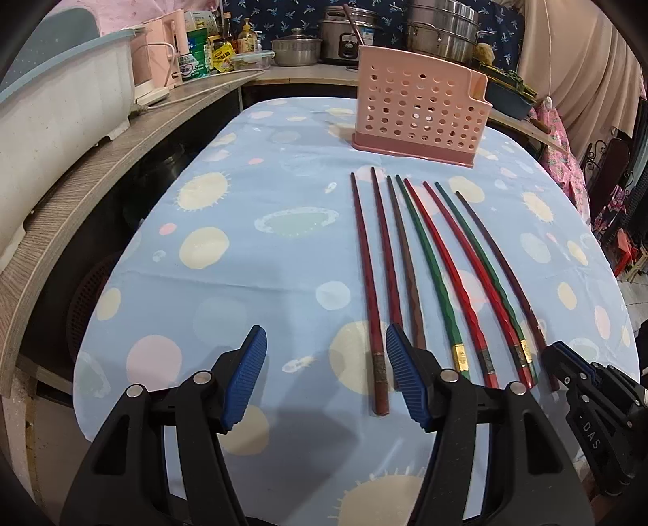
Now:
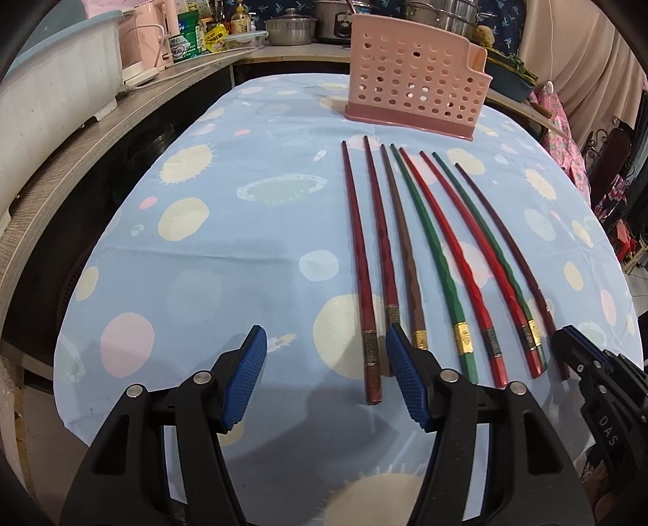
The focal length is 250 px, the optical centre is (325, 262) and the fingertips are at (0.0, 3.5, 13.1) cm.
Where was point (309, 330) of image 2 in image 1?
[326, 354]
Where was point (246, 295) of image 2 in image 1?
[268, 322]
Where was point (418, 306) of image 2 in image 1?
[421, 331]
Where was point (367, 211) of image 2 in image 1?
[375, 243]
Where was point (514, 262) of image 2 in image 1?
[509, 287]
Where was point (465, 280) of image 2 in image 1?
[462, 306]
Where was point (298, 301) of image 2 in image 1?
[315, 328]
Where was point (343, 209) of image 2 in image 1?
[353, 242]
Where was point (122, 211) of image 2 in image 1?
[141, 234]
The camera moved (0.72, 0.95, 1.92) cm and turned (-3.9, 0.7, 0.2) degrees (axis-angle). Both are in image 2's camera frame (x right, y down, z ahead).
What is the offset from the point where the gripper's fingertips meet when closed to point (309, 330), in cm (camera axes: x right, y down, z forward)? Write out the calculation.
Same point in image 1: (326, 354)
Lens distortion: small
Without the rotation = (326, 354) rotated by (3.9, -0.7, -0.2) degrees = (323, 335)
Shift in x = 323 − 309 = 14 px
Pixels from centre = 323 − 325 = -2 px
Depth = (focal length × move right − pixels from centre × move ahead) ÷ shift = (250 × 0.72 − (-2) × 1.92) ÷ 14 = (180 − (-3.84)) ÷ 14 = 183.84 ÷ 14 = 13.1 cm
Right of the camera = (x − centre x) × depth ÷ focal length = (309 − 325) × 13.1 ÷ 250 = -0.8 cm
Down from the camera = (y − centre y) × depth ÷ focal length = (330 − 262) × 13.1 ÷ 250 = 3.6 cm
From the fingertips = (right, down, depth) − fingertips = (-0.8, 3.6, 13.1) − (0.0, 3.5, 13.1) = (-0.8, 0.1, 0.0) cm
Would closing now pinch that exact spot? yes
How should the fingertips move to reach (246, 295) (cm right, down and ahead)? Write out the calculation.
Same point in image 1: (268, 322)
Lens distortion: small
Without the rotation = (268, 322) rotated by (3.9, -0.7, -0.2) degrees = (266, 305)
Shift in x = 266 − 246 = 20 px
Pixels from centre = 266 − 325 = -59 px
Depth = (focal length × move right − pixels from centre × move ahead) ÷ shift = (250 × 0.72 − (-59) × 1.92) ÷ 20 = (180 − (-113.28)) ÷ 20 = 293.28 ÷ 20 = 14.7 cm
Right of the camera ≈ -4.8 cm
Down from the camera ≈ 2.0 cm
From the fingertips = (right, down, depth) − fingertips = (-4.8, 2.0, 14.7) − (0.0, 3.5, 13.1) = (-4.8, -1.5, 1.6) cm
Would closing now pinch that exact spot? no
